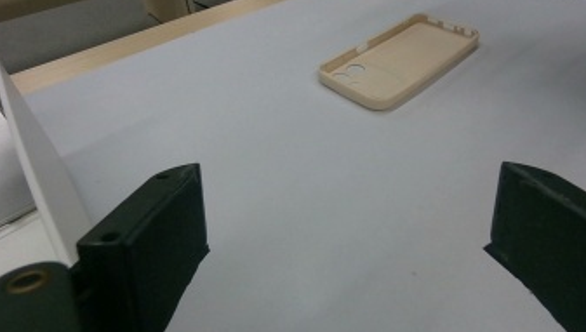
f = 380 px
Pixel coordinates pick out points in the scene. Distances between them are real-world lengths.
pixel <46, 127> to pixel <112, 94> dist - 2.4 inches.
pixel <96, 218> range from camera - 9.8 inches.
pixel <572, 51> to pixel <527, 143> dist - 6.7 inches.
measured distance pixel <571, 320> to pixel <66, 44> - 89.8 inches.
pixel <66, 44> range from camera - 75.6 inches.
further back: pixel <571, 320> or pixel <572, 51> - Pixel <572, 51>.
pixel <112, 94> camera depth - 13.9 inches.
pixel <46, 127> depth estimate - 12.8 inches.
